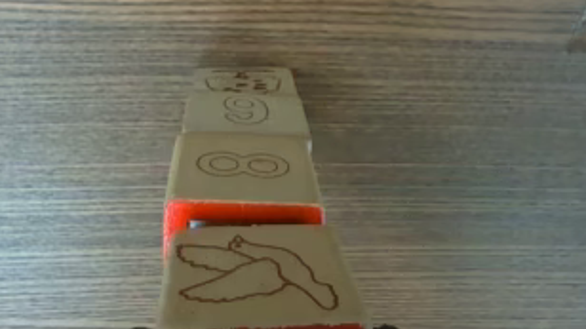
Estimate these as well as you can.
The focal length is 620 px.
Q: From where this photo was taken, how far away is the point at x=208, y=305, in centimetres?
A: 8.9 cm
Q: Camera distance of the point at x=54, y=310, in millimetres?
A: 232 mm
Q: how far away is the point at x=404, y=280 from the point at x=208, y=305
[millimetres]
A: 161 mm
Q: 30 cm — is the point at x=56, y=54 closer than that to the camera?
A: yes
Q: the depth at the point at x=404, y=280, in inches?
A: 9.4 in
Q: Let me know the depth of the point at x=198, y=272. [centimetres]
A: 9.6 cm
